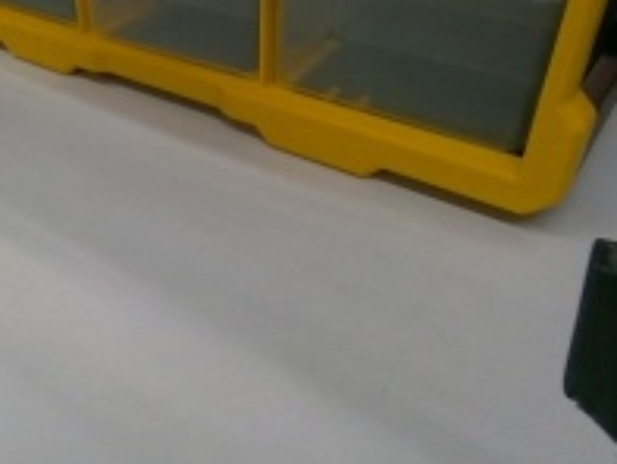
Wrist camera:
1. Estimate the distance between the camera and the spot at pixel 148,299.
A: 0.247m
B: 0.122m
A
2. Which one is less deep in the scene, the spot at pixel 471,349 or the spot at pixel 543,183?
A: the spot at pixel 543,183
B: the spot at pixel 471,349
B
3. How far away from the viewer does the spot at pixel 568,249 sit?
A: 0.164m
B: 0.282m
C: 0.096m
B
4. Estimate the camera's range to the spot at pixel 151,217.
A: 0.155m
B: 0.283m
B
